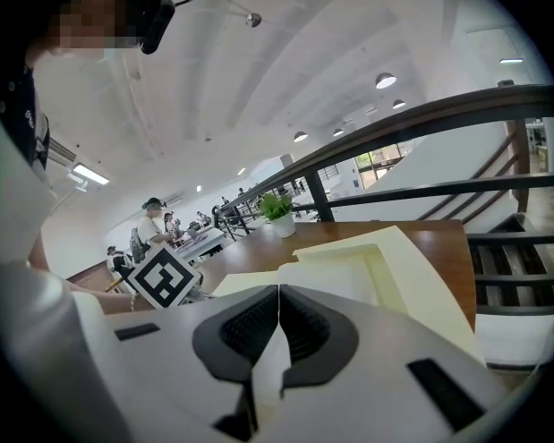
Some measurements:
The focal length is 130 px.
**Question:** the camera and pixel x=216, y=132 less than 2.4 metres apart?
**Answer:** no

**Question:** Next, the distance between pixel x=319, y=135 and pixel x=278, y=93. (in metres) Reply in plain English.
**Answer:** As the crow flies, pixel x=319, y=135 to pixel x=278, y=93 is 2.81 metres.

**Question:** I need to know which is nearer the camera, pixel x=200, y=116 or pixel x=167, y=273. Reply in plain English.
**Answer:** Between pixel x=200, y=116 and pixel x=167, y=273, the one closer to the camera is pixel x=167, y=273.

